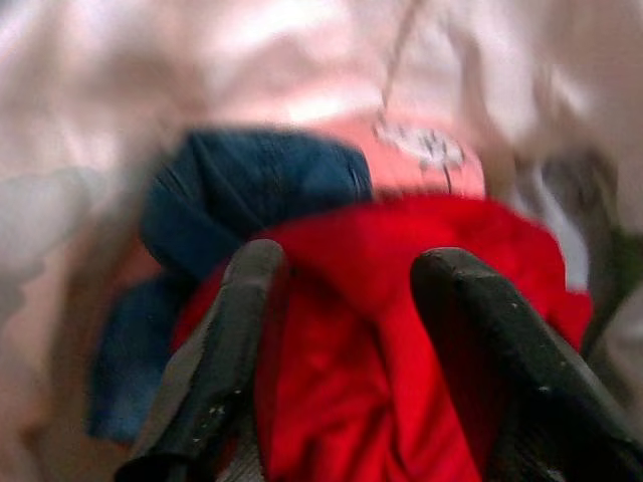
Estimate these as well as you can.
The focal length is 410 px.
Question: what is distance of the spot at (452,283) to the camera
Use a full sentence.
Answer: In this image, the depth of the spot at (452,283) is roughly 7.9 centimetres.

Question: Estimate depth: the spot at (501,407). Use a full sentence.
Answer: Measured from the camera, the spot at (501,407) is 6.2 centimetres away.

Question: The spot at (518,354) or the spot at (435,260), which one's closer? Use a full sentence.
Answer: When the spot at (435,260) and the spot at (518,354) are compared by distance to the camera, the closer is the spot at (518,354).

